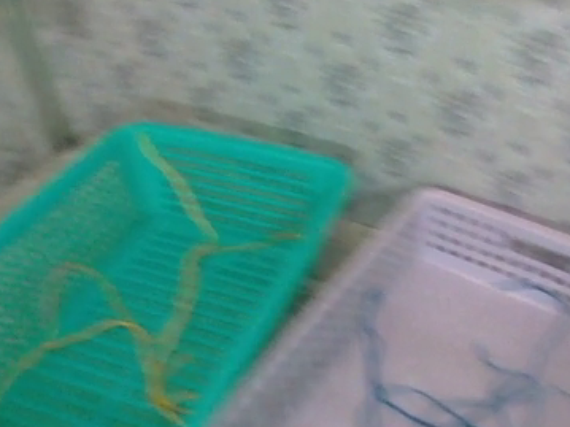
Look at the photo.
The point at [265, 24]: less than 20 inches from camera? no
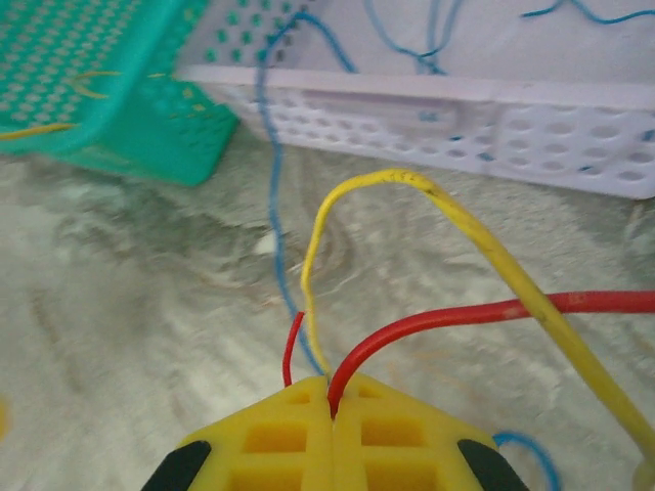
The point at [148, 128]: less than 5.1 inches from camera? no
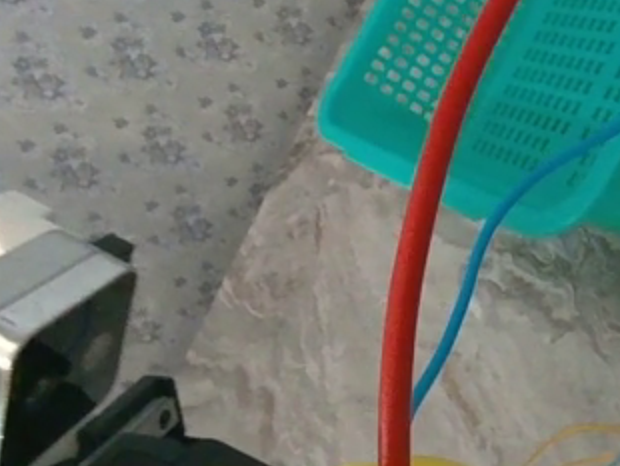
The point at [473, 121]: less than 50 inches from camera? yes
